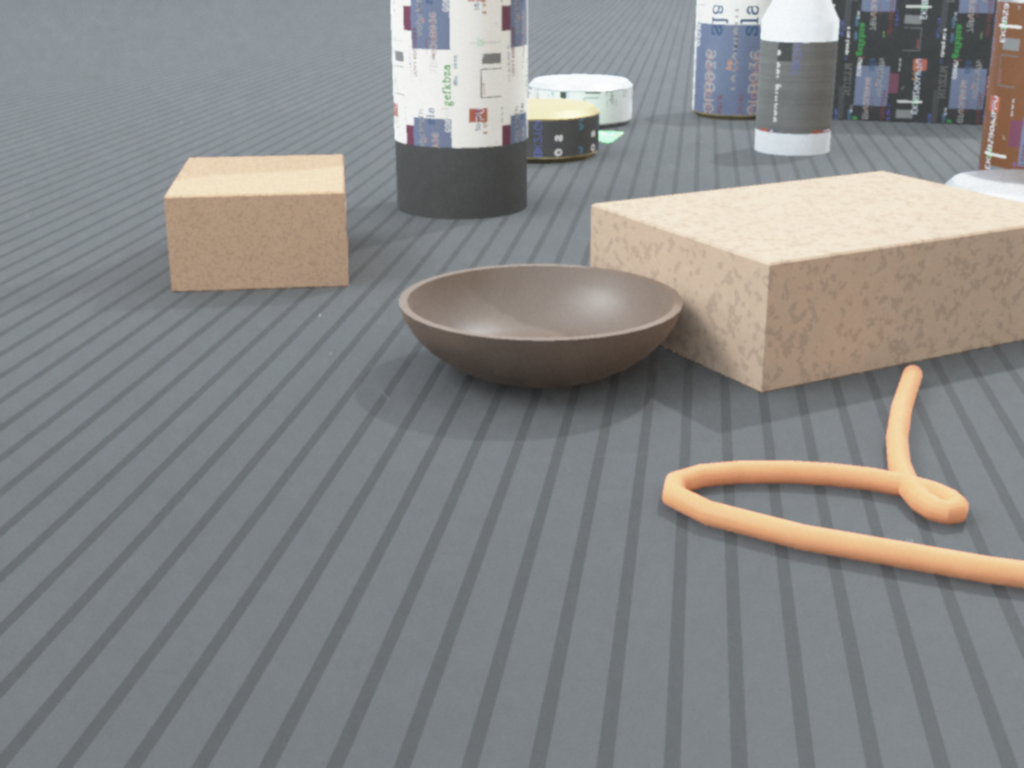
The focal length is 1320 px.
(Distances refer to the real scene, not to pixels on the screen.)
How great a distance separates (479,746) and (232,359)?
270mm

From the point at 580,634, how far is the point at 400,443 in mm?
131

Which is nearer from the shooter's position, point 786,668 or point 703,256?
point 786,668

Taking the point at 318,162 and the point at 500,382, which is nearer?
the point at 500,382

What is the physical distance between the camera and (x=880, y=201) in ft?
1.798

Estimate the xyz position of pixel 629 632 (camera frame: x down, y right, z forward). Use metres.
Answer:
(0.058, 0.027, 0.309)

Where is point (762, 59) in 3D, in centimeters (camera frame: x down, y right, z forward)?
(-23.0, 17.8, 93.9)

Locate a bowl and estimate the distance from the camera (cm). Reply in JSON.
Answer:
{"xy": [540, 315], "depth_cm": 52.5}

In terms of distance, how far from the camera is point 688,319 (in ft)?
1.630

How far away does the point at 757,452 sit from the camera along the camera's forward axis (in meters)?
0.414

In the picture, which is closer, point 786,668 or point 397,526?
point 786,668

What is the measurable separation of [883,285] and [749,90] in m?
0.655

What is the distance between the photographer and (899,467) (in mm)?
386

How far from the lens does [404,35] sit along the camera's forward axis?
72.0 cm

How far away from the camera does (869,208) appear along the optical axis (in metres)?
0.535

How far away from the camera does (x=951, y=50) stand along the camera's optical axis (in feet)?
3.503

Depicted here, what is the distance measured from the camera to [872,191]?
0.569 metres

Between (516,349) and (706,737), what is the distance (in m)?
0.192
